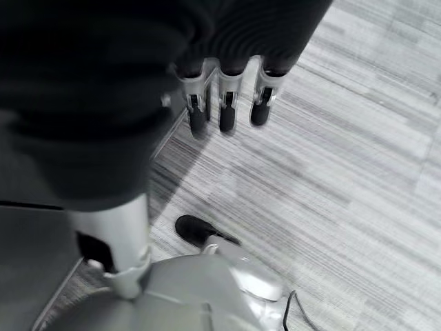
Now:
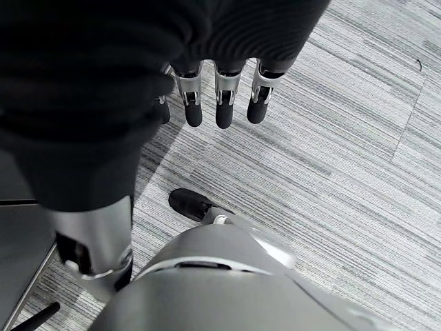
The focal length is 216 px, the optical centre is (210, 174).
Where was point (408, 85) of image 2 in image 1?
[425, 117]
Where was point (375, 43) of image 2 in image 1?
[388, 78]
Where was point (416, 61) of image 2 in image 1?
[432, 94]
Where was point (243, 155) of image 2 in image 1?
[259, 180]
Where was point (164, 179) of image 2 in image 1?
[183, 200]
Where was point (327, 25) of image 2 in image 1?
[339, 62]
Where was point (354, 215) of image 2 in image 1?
[376, 246]
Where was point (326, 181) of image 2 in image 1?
[344, 209]
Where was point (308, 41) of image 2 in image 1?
[321, 77]
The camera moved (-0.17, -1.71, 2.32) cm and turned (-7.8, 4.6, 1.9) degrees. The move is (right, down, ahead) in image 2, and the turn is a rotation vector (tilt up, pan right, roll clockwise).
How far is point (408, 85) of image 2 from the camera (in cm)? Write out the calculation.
Match in image 1: (425, 117)
Lens distortion: small
With the camera's turn undone = (425, 117) rotated by (7.8, -4.6, -1.9) degrees = (399, 83)
Parallax in x = 399 - 408 = -9 px, too small to triangulate
Depth: about 61.4 cm
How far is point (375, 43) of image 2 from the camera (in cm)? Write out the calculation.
Match in image 1: (388, 78)
Lens distortion: small
With the camera's turn undone = (388, 78) rotated by (7.8, -4.6, -1.9) degrees = (368, 42)
Parallax in x = 368 - 375 = -7 px, too small to triangulate
Depth: about 62.4 cm
